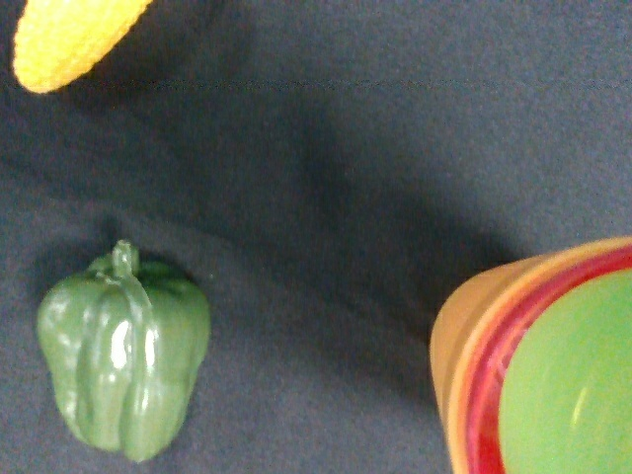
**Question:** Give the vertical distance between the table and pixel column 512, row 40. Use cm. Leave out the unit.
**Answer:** 0.0

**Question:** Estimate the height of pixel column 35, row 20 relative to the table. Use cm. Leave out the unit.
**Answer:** 2.3

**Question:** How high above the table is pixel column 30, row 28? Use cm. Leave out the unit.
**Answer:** 2.1

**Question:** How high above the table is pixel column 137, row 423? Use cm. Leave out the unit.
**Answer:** 3.6

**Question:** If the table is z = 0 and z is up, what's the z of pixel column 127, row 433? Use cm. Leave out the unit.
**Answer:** 3.4

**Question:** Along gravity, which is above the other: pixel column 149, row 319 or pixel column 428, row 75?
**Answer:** pixel column 149, row 319

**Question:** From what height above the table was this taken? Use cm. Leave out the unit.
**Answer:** 20.7

